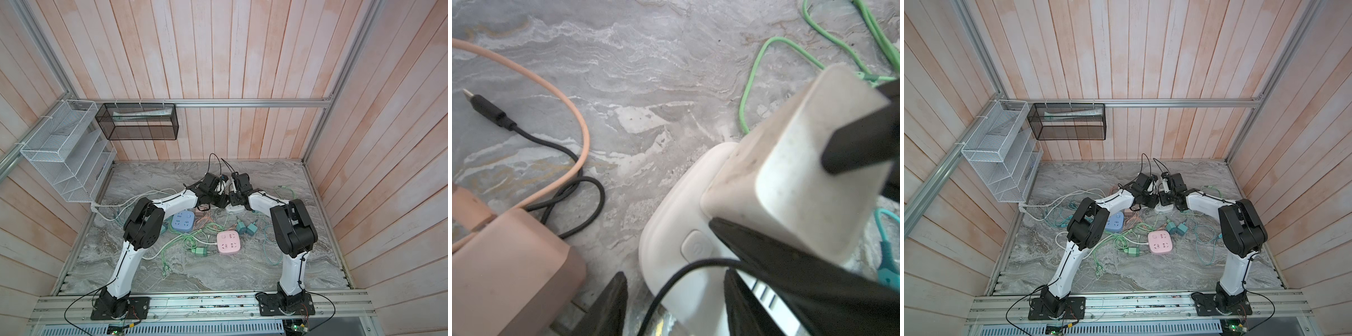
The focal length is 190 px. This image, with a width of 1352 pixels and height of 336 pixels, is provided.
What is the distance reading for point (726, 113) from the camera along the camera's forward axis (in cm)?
15.9

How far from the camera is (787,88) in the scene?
18.3 centimetres

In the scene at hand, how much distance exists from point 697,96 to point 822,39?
0.577 ft

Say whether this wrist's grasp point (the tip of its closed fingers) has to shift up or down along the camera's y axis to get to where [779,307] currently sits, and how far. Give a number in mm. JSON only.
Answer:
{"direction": "down", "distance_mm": 17}

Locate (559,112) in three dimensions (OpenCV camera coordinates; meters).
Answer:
(-0.078, -0.034, 0.125)

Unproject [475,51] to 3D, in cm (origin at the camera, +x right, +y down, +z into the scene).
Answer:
(-12.8, -7.0, 12.1)

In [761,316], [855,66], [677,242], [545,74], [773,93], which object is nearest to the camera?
[761,316]

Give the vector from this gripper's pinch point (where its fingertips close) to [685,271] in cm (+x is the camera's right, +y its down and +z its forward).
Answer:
(0.6, -0.5, 0.0)

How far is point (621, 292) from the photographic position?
0.273 feet

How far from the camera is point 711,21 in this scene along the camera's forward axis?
0.583ft

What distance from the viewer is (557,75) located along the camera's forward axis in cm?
13.1

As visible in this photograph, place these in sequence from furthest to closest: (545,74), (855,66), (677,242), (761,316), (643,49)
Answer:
(855,66)
(643,49)
(545,74)
(677,242)
(761,316)

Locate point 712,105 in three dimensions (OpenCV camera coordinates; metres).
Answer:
(0.030, -0.048, 0.157)

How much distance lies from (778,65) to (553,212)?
8.77 inches

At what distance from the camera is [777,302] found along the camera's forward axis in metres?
0.100

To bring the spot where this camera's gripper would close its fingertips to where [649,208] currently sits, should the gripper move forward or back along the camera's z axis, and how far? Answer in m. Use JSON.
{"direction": "forward", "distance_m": 0.033}

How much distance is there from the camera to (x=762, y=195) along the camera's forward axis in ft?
0.162

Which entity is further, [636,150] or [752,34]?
[752,34]

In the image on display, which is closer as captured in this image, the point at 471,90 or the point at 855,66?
the point at 471,90

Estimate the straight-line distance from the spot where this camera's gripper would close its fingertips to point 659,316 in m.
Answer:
0.038

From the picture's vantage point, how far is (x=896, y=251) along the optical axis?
17.2 cm

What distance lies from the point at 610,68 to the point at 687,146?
7.9cm

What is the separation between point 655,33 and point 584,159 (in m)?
0.116

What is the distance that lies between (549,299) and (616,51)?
0.497 ft

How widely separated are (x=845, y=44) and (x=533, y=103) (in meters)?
0.311

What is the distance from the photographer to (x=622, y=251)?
0.381 ft

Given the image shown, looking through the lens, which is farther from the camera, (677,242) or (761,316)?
(677,242)
